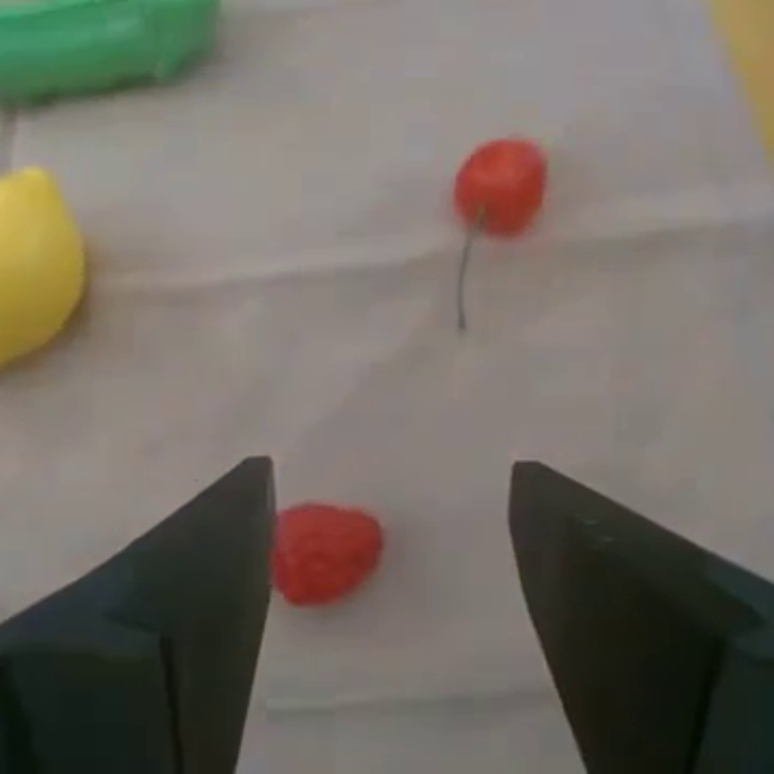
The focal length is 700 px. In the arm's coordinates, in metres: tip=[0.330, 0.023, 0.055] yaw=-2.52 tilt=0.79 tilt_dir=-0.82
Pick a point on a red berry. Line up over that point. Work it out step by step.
Red berry: at (499, 181)
Where the gripper would land: (411, 576)
Error right in the picture ≈ 0.029 m
Error up in the picture ≈ 0.099 m
Picture right, in the arm's axes = (cos(yaw), sin(yaw)) = (cos(-2.52), sin(-2.52)) = (-0.813, -0.582)
Picture up, in the arm's axes = (-sin(yaw), cos(yaw)) = (0.582, -0.813)
Move = error right × picture right + error up × picture up = 0.029 × (-0.813, -0.582) + 0.099 × (0.582, -0.813) = (0.034, -0.097) m
Target = tip + move = (0.330, 0.023) + (0.034, -0.097) = (0.364, -0.074) m
Length of the move = √(0.034² + (-0.097)²) = 0.103 m
Lined up before the move (within 0.02 m)? 0.103 ≥ 0.02, so no
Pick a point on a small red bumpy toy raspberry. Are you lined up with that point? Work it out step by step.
Small red bumpy toy raspberry: at (327, 538)
Where the gripper would land: (411, 576)
Error right in the picture ≈ -0.018 m
Error up in the picture ≈ 0.007 m
Picture right, in the arm's axes = (cos(yaw), sin(yaw)) = (cos(-2.52), sin(-2.52)) = (-0.813, -0.582)
Picture up, in the arm's axes = (-sin(yaw), cos(yaw)) = (0.582, -0.813)
Move = error right × picture right + error up × picture up = -0.018 × (-0.813, -0.582) + 0.007 × (0.582, -0.813) = (0.019, 0.005) m
Target = tip + move = (0.330, 0.023) + (0.019, 0.005) = (0.349, 0.028) m
Length of the move = √(0.019² + 0.005²) = 0.01965 m
Lined up (within 0.02 m)? 0.01965 < 0.02, so yes
